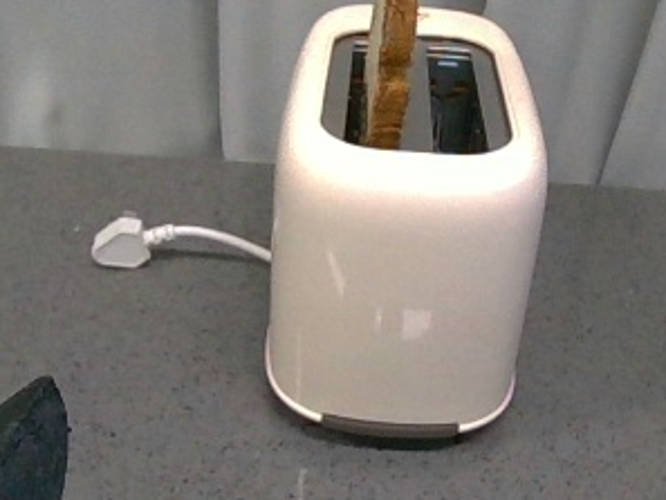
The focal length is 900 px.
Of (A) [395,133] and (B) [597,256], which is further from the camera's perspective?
(B) [597,256]

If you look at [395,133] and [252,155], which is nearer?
[395,133]

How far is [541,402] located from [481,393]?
67 mm

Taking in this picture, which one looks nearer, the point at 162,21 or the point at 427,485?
the point at 427,485

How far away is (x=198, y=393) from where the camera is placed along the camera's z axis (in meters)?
0.501

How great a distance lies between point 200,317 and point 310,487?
151mm

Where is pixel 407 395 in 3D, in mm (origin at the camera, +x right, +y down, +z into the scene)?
(37, 73, 446)

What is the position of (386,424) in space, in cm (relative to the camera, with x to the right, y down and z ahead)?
(2.7, 8.9, 45.5)

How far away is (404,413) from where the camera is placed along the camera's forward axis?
17.80 inches

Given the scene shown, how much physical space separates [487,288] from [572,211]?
0.297 meters

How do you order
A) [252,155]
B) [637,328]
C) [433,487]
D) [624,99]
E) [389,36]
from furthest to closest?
[252,155] > [624,99] > [637,328] > [433,487] > [389,36]

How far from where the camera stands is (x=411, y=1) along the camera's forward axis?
0.383m

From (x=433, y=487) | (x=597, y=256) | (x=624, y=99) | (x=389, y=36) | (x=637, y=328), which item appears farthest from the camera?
(x=624, y=99)

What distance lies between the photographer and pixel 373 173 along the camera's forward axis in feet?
1.281

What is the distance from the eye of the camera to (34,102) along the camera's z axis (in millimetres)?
729

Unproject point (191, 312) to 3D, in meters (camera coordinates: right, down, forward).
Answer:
(-0.088, 0.039, 0.560)

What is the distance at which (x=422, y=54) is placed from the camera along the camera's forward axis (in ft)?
1.630

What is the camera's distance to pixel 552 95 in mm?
680

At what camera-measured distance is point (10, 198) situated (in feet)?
2.196

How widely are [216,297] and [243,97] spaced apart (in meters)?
0.197

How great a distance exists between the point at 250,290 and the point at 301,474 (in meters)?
0.157

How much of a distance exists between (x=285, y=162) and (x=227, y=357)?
156 mm

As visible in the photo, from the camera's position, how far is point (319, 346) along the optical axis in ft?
1.439
